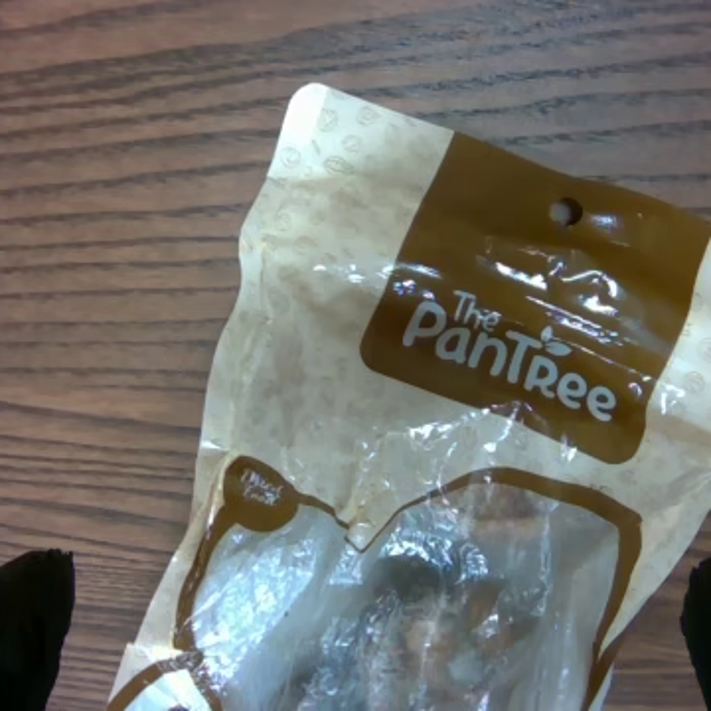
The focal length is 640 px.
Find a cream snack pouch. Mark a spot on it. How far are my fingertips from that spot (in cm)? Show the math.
Where the fingertips would meet: at (380, 587), depth ~ 9.5 cm
Cream snack pouch: at (526, 358), depth ~ 15.2 cm
Ahead = object depth - fingertip depth = 15.2 - 9.5 = 5.7 cm
Right of the fingertips ~ 3.5 cm
Down from the fingertips ~ -3.3 cm
Total distance = sqrt(ahead**2 + right**2 + down**2) = sqrt(5.7**2 + 3.5**2 + (-3.3)**2) = 7.5 cm
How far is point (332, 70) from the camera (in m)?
0.166
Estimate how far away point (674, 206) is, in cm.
15.6
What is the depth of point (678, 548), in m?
0.174
